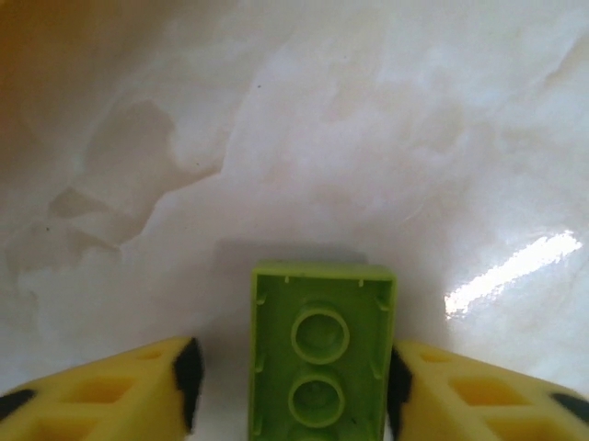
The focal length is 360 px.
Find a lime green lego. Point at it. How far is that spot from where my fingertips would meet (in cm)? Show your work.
Where the fingertips would meet: at (291, 355), depth ≈ 9.4 cm
Lime green lego: at (322, 316), depth ≈ 8.4 cm
Ahead = object depth - fingertip depth = 8.4 - 9.4 = -1.0 cm
Right of the fingertips ≈ 0.7 cm
Down from the fingertips ≈ -1.3 cm
Distance = √(ahead² + right² + down²) = √((-1.0)² + 0.7² + (-1.3)²) = 1.8 cm
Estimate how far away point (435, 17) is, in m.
0.08
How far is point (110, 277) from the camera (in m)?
0.10
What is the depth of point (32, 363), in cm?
9.9
